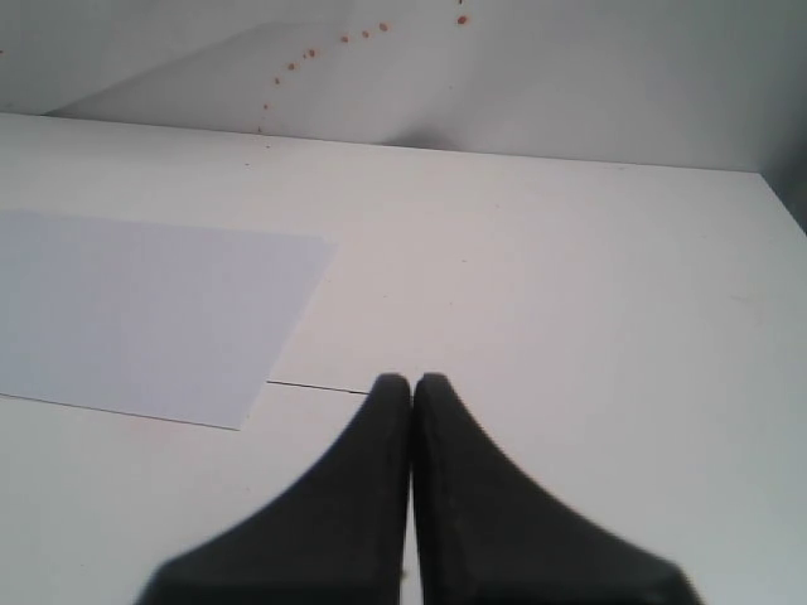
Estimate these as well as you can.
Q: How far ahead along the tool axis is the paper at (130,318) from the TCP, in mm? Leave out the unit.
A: 290
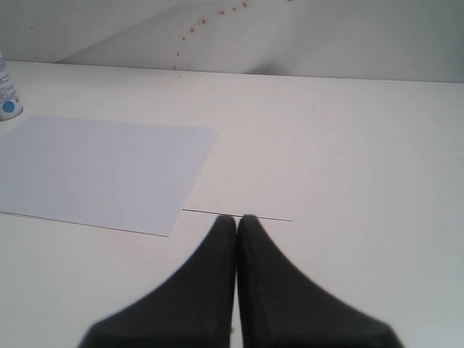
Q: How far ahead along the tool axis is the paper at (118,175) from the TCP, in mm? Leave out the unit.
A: 300
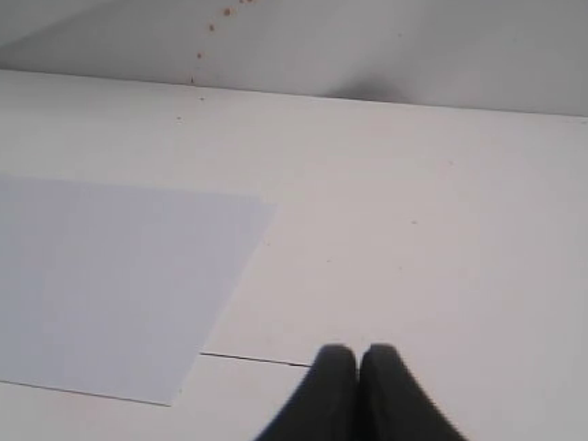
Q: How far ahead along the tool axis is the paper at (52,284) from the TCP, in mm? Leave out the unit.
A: 290
